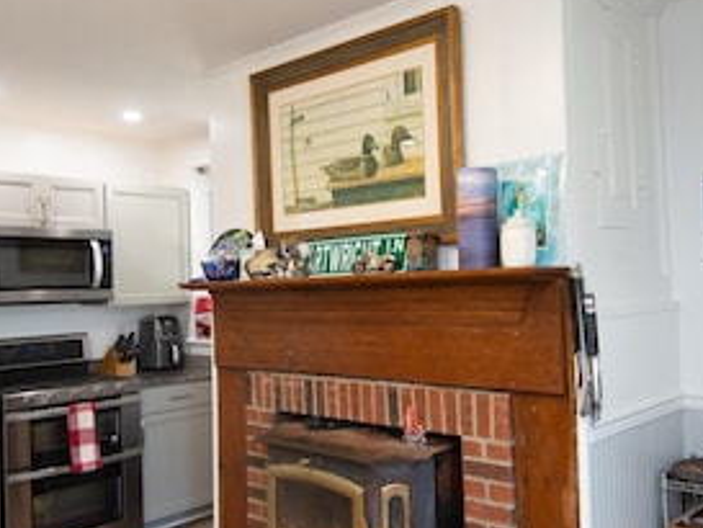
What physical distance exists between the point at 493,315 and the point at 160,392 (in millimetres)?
2448

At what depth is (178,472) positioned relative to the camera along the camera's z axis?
13.9 feet

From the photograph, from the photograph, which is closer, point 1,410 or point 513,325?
point 513,325

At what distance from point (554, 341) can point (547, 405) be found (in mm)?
201

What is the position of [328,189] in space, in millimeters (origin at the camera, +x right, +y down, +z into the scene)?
(-91, -286, 2901)

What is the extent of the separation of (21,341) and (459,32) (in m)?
3.06

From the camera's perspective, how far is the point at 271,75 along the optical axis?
3.11 m

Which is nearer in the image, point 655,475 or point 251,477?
point 655,475

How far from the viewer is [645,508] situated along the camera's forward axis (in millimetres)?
2475

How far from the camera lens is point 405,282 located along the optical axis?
241 centimetres

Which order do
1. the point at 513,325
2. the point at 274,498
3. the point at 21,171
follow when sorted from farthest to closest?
the point at 21,171, the point at 274,498, the point at 513,325

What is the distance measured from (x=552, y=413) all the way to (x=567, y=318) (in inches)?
11.6

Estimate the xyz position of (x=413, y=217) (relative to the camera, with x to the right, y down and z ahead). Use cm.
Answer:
(22, -16, 263)

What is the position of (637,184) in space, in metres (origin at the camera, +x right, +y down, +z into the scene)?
(1.00, -0.28, 2.63)

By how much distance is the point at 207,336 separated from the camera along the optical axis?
15.9 ft

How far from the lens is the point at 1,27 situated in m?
2.88

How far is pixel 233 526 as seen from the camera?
10.5 feet

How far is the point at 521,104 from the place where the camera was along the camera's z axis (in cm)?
237

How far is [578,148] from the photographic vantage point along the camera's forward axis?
2320mm

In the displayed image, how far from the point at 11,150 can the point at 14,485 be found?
1.98 meters

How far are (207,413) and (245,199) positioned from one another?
1.68 metres

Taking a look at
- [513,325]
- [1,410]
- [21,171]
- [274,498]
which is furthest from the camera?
[21,171]

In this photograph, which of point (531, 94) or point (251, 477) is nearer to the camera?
point (531, 94)
